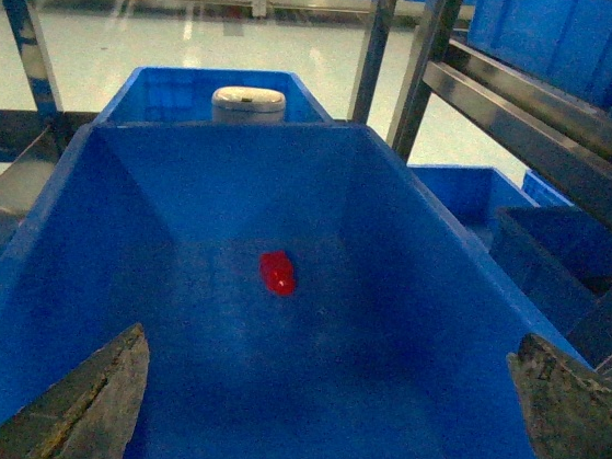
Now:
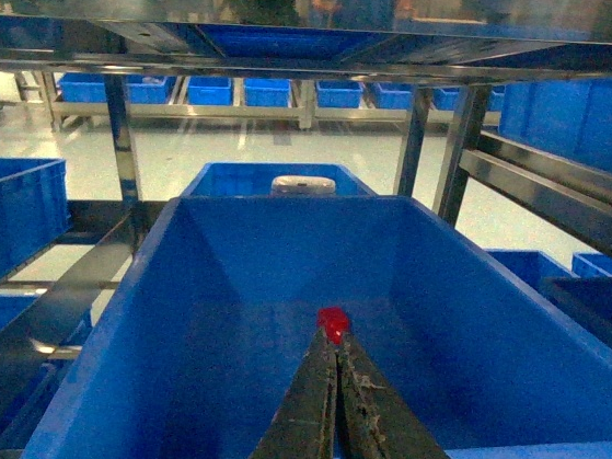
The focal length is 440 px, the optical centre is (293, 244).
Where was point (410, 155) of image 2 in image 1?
[370, 61]
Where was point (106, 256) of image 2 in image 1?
[24, 181]
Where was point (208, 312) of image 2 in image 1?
[138, 256]
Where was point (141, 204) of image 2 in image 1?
[62, 115]
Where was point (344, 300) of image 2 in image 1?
[290, 238]
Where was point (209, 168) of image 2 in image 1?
[139, 74]
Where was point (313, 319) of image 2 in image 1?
[256, 263]
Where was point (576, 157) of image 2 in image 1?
[548, 77]
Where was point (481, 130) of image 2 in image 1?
[449, 39]
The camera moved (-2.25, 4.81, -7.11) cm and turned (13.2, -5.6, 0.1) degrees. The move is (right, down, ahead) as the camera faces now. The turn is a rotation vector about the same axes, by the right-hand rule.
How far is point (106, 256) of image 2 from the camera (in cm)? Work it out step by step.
Same point in image 1: (24, 181)
Lens distortion: small
Without the rotation = (24, 181) rotated by (-13.2, 5.6, -0.1) degrees = (81, 284)
Disparity in y = 284 − 256 = 28 px
Pixels from centre = 284 − 244 = 40 px
Depth = (focal length × move down − pixels from centre × move ahead) / disparity = (440 × 4.81 − 40 × (-7.11)) / 28 = (2116.4 − (-284.4)) / 28 = 2400.8 / 28 = 85.7 cm
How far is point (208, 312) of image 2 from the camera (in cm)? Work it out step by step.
Same point in image 1: (138, 256)
Lens distortion: small
Without the rotation = (138, 256) rotated by (-13.2, 5.6, -0.1) degrees = (181, 358)
Disparity in y = 358 − 312 = 46 px
Pixels from centre = 358 − 244 = 114 px
Depth = (focal length × move down − pixels from centre × move ahead) / disparity = (440 × 4.81 − 114 × (-7.11)) / 46 = (2116.4 − (-810.54)) / 46 = 2926.94 / 46 = 63.6 cm
